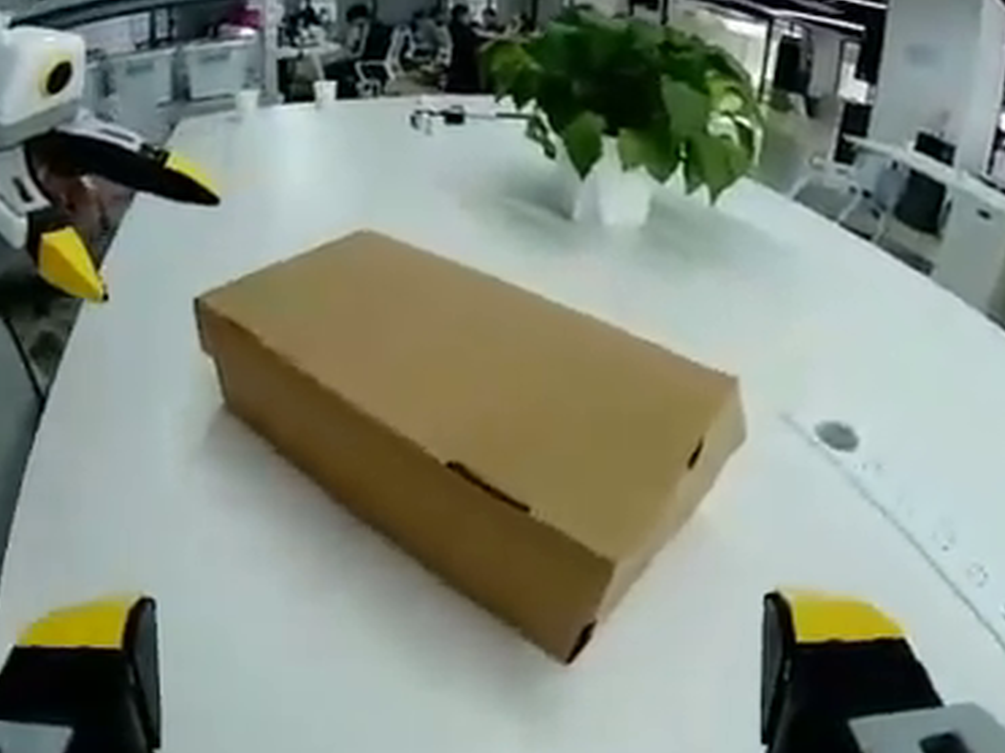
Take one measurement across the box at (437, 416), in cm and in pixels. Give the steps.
True size ≈ 16.5 cm
Endpoints: (367, 519), (524, 292)
Size in the image = √((524 - 367)² + (519 - 292)²) = 276 px
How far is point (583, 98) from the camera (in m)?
0.611
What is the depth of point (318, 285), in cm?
35.8
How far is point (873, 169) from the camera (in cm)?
345.7
